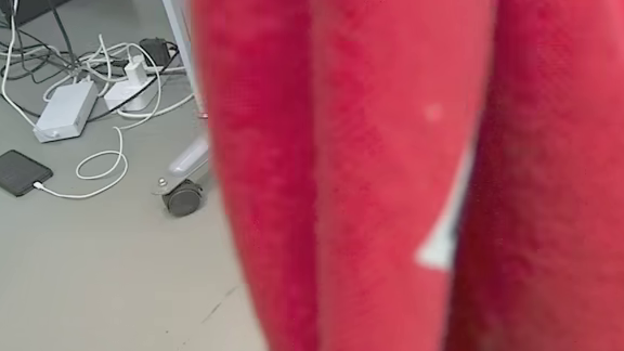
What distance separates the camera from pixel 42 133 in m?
1.197

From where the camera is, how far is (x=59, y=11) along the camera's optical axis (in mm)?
1863

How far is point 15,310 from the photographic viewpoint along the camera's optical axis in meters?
0.816

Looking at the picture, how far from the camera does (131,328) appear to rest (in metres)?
0.747

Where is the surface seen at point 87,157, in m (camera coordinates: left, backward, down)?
(0.457, -1.123, -0.035)

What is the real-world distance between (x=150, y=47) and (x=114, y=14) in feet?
1.562

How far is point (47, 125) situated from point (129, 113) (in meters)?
0.174

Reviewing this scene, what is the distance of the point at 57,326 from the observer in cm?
77.5

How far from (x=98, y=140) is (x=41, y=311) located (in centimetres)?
46.2

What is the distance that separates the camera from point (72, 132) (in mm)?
1197

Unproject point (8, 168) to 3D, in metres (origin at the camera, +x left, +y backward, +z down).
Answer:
(0.619, -1.129, -0.013)

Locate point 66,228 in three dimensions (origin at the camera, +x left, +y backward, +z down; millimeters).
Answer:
(426, -950, 93)

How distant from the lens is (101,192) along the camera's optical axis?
40.06 inches

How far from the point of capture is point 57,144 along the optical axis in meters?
1.184

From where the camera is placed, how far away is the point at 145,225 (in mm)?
918
